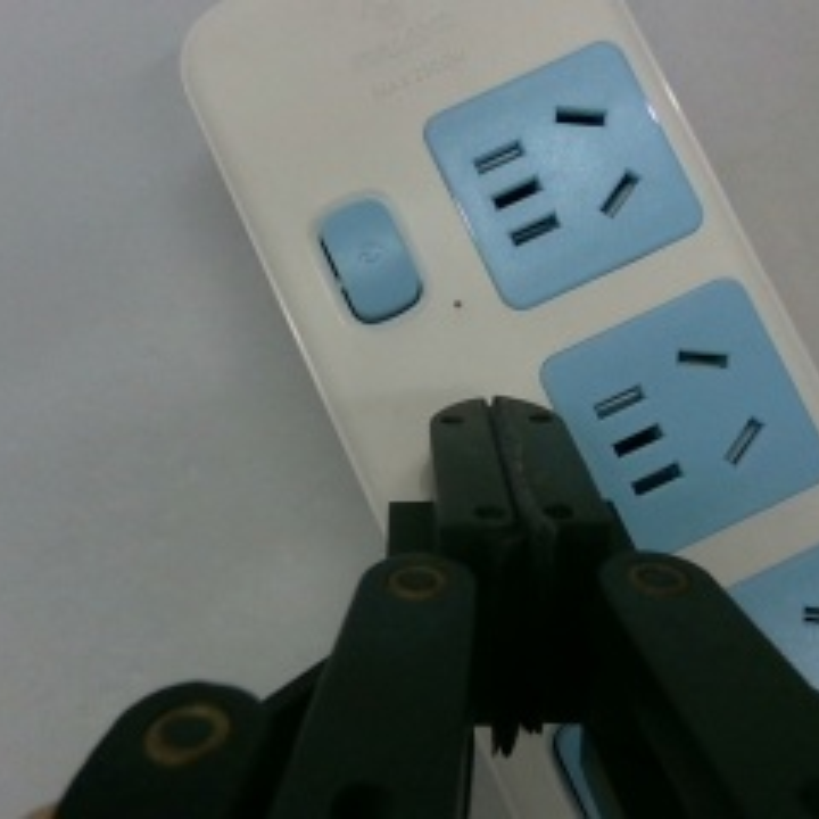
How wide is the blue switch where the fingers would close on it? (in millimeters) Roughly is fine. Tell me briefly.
For the blue switch, the width is 12 mm.
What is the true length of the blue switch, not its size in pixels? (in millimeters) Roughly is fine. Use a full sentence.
The actual length of the blue switch is close to 18 mm.
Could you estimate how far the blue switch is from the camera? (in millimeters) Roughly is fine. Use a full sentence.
From where the picture was taken, the blue switch is about 114 mm away.
